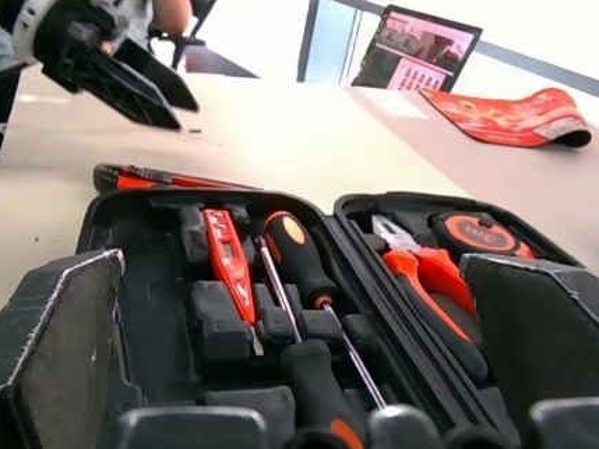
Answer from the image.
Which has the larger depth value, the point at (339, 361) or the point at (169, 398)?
the point at (339, 361)
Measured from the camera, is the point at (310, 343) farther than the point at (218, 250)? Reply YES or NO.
NO
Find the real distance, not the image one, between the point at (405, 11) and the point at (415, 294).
~104.5 centimeters
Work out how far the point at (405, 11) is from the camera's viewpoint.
~119.5 centimeters
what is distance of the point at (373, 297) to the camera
~27.5 centimeters
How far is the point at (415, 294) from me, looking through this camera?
~28.2 centimeters
